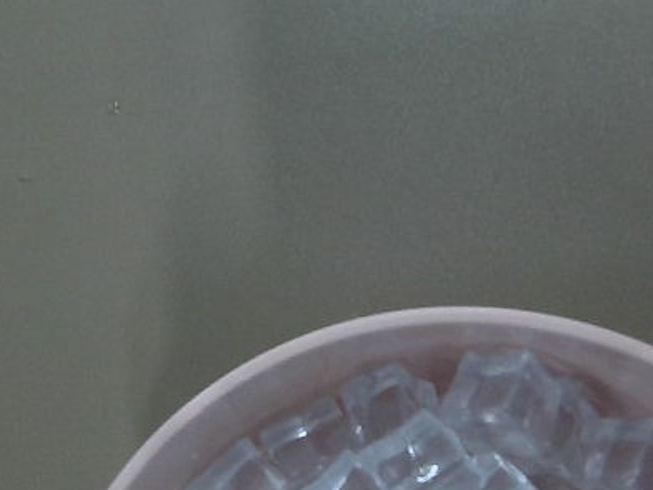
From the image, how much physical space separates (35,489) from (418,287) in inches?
6.23

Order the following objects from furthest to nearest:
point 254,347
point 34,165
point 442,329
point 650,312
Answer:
point 34,165
point 254,347
point 650,312
point 442,329

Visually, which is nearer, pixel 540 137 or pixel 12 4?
pixel 540 137

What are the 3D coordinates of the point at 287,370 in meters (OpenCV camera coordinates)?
(-0.009, 0.030, 0.184)

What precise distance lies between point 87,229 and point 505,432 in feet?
0.563

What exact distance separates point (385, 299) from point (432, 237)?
2.7 centimetres

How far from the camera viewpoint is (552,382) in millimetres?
197

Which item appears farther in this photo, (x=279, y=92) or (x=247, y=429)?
(x=279, y=92)

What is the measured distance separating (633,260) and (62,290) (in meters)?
0.204

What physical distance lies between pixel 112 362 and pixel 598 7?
21.2 cm

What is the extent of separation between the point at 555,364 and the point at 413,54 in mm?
130

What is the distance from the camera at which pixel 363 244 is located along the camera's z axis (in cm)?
27.1

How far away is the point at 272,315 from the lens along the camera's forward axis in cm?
27.4

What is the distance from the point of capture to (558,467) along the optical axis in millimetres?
204

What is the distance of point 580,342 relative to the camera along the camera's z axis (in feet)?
0.569

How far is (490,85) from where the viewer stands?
269mm

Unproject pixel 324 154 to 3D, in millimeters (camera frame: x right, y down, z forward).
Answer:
(-1, -32, 277)

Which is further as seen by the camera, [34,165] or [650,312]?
[34,165]

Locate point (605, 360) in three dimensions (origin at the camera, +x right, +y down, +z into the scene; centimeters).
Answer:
(6.7, 2.8, 18.1)

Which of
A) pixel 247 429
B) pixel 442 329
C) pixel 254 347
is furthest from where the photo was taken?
pixel 254 347

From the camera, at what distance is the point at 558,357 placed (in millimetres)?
190

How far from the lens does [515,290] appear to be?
26.0 centimetres

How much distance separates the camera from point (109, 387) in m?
0.283
